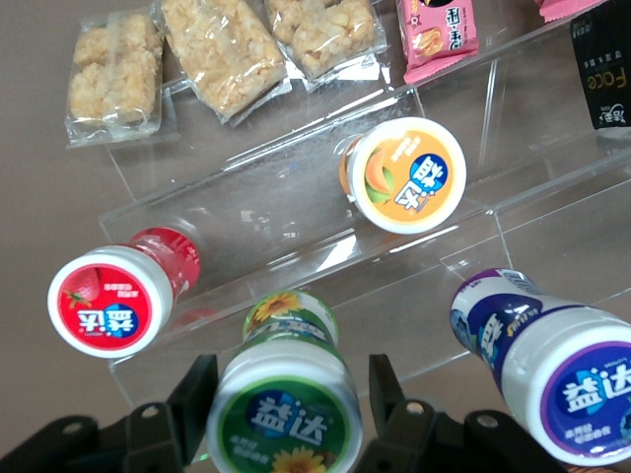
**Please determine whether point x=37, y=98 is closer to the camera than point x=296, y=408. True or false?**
false

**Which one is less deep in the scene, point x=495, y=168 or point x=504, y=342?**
point x=504, y=342

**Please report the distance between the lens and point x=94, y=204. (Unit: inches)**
roughly 13.4 inches

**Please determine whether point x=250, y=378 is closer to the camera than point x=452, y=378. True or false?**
true

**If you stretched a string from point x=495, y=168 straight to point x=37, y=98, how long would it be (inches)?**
roughly 16.0 inches

